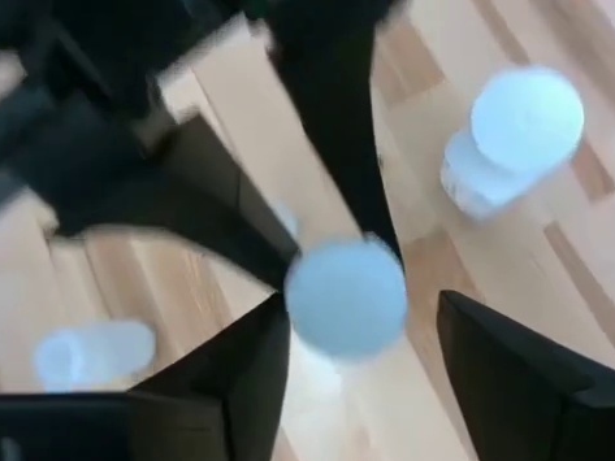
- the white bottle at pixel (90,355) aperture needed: 30 mm
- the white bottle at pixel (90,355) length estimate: 63 mm
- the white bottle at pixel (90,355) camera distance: 210 mm
